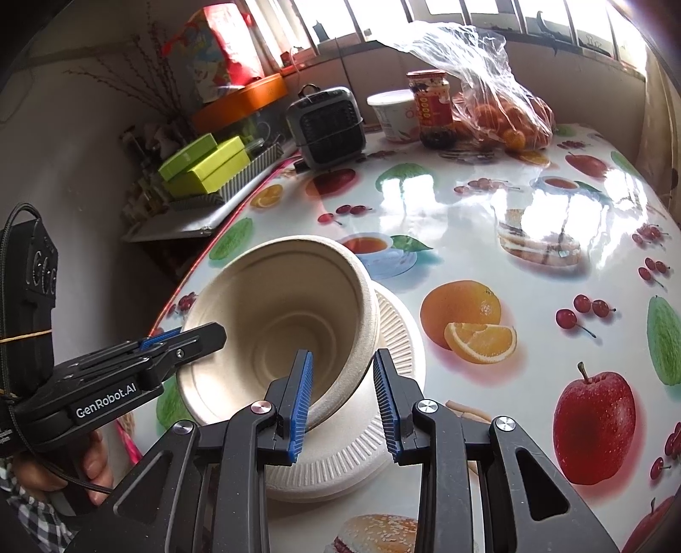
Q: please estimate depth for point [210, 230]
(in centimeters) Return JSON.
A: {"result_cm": 47.8}
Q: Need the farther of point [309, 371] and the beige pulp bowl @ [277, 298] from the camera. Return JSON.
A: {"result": "beige pulp bowl @ [277, 298]"}
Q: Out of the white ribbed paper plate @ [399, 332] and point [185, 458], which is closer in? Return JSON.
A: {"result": "point [185, 458]"}
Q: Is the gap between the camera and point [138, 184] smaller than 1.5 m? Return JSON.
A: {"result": true}
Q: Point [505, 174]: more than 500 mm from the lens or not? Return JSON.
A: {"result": false}
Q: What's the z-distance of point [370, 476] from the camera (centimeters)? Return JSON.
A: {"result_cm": 12.6}
